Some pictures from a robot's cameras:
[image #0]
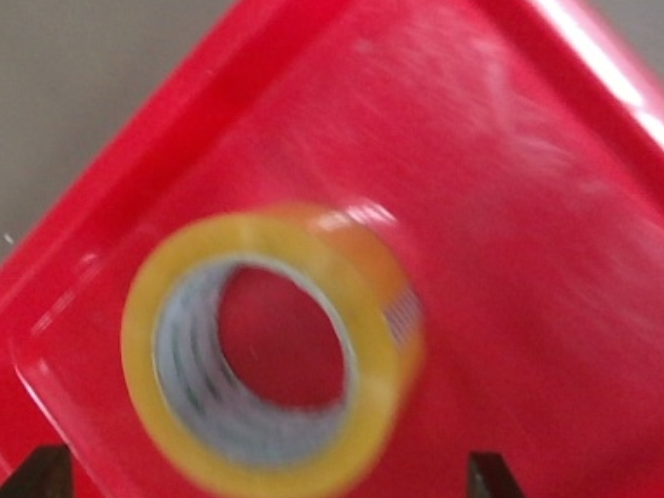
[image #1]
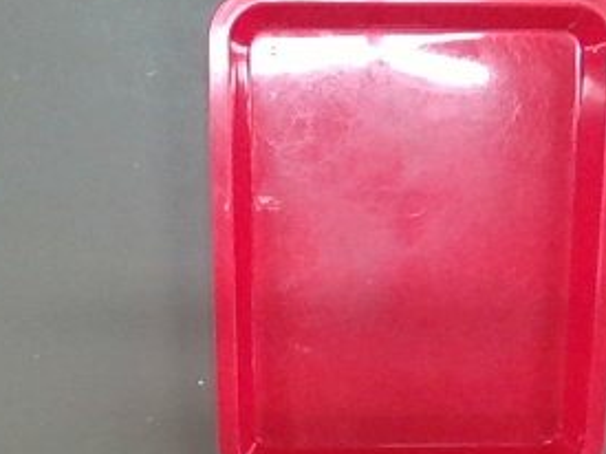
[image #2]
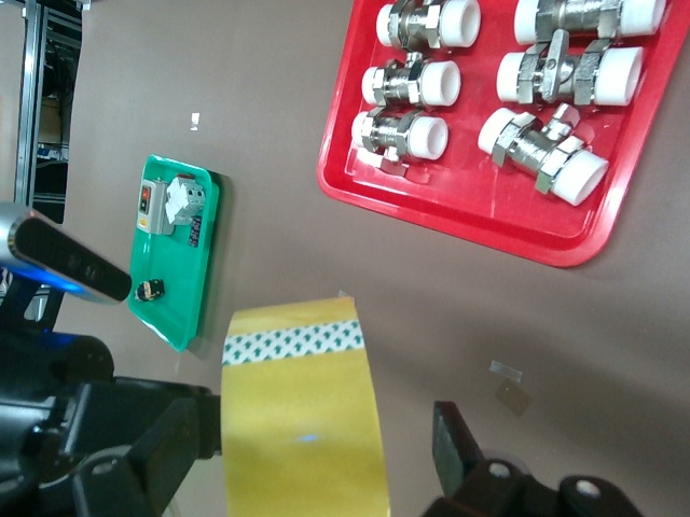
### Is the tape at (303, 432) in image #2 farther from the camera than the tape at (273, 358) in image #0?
no

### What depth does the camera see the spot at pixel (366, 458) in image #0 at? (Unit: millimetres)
239 mm

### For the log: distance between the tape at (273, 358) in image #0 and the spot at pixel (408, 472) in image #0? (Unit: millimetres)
76 mm

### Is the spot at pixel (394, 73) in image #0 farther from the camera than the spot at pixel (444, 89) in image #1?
no

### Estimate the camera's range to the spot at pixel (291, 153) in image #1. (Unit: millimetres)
574 mm

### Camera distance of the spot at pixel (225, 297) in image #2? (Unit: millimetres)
698 mm

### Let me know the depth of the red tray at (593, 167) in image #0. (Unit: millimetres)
247 mm

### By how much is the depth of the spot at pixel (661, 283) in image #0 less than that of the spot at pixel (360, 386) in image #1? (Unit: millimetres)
343 mm

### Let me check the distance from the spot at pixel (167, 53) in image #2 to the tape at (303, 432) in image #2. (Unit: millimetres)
898 mm

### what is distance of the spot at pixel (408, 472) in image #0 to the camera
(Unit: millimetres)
292 mm

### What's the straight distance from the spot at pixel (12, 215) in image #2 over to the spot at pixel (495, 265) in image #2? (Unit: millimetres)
376 mm

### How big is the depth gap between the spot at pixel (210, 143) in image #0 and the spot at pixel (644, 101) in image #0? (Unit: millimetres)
85 mm

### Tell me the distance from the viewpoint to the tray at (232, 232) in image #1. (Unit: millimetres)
554 mm

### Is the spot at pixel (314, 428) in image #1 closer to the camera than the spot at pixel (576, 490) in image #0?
no

